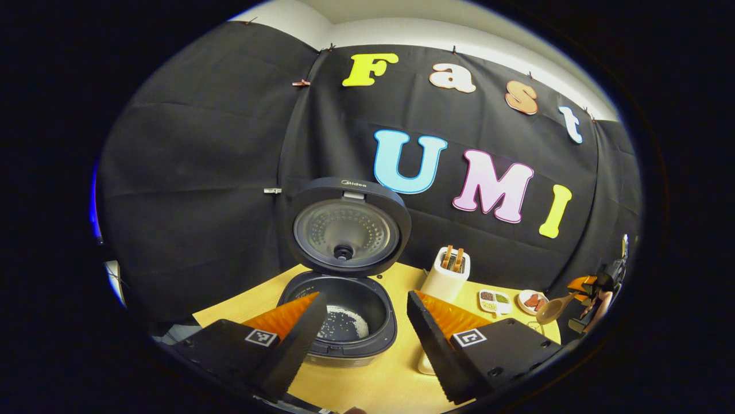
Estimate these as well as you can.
Q1. Judging by depth only, is the spot at pixel 313,96 nearer to the viewer than the spot at pixel 485,263? (yes/no)
A1. no

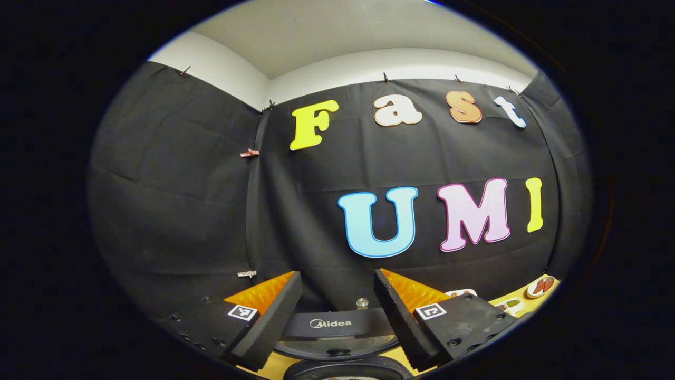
Q2. Judging by depth only, is the spot at pixel 376,203 nearer to the viewer than the spot at pixel 405,283? (yes/no)
A2. no

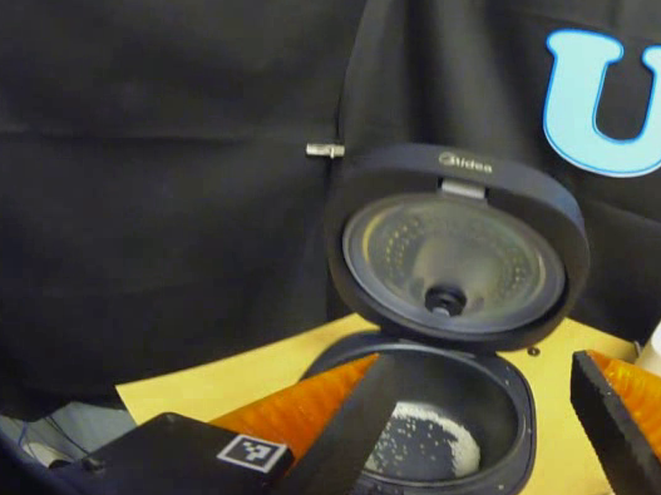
Q3. Judging by depth only, is the spot at pixel 654,306 nearer to the viewer than the spot at pixel 173,229? (yes/no)
A3. yes

